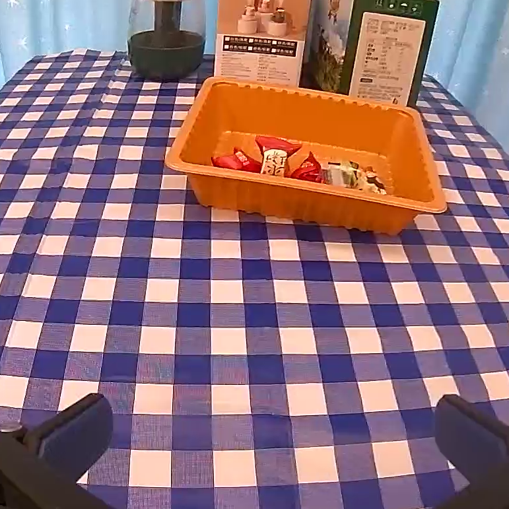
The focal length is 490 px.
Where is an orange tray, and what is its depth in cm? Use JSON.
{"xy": [377, 136], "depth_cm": 60.4}
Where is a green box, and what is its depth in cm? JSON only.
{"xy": [373, 26], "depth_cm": 59.0}
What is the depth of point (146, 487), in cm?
29.2
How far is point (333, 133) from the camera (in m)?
0.607
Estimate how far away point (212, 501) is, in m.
0.292
